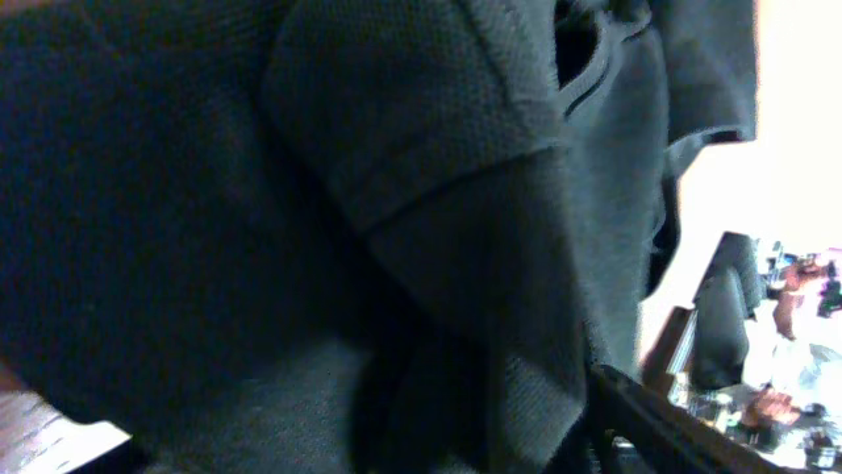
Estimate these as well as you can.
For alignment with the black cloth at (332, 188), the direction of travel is left.
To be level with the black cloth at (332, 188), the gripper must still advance 9 mm.
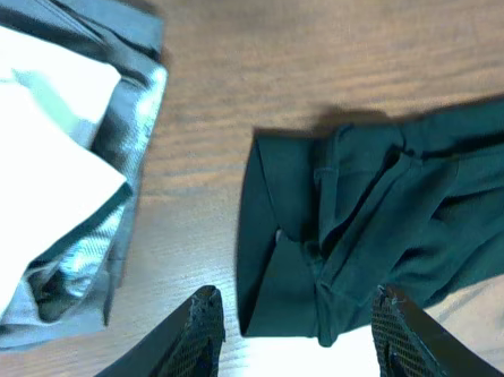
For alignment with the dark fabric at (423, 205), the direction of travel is right.
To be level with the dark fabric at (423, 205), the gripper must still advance 224 mm.
